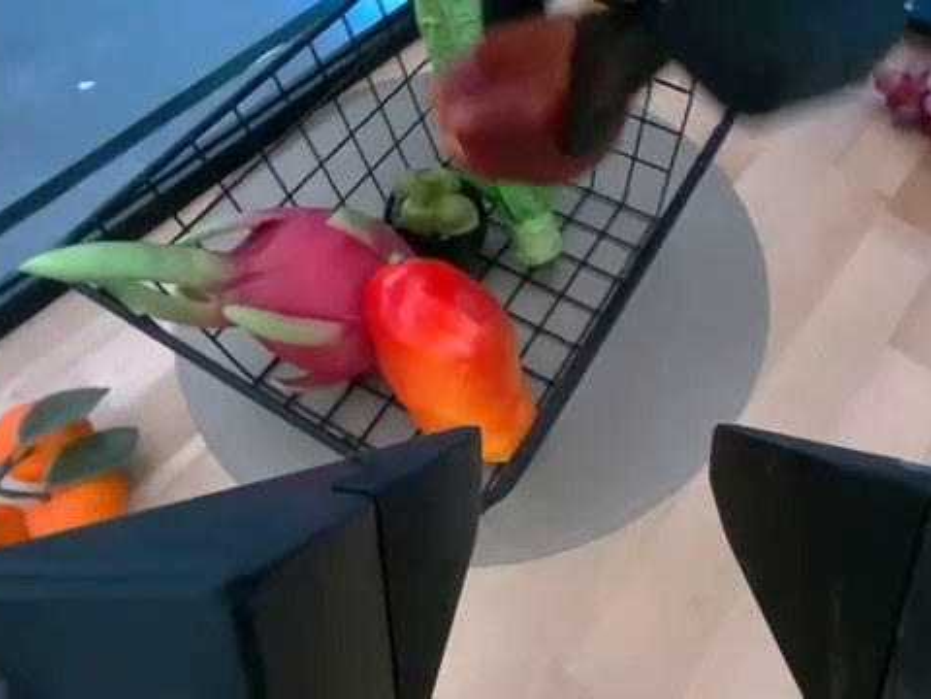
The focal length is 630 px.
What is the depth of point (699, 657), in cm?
29.0
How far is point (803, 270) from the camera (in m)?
0.410
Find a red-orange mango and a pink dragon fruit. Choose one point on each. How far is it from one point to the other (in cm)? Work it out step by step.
Red-orange mango: at (450, 362), depth ≈ 26.1 cm
Pink dragon fruit: at (288, 290), depth ≈ 25.6 cm
Difference across the image ≈ 7.2 cm
Depth difference = 26.1 − 25.6 = 0.5 cm
Distance = √(difference across the image² + depth difference²) = √(7.2² + 0.5²) = 7.2 cm
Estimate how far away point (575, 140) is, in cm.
22.6
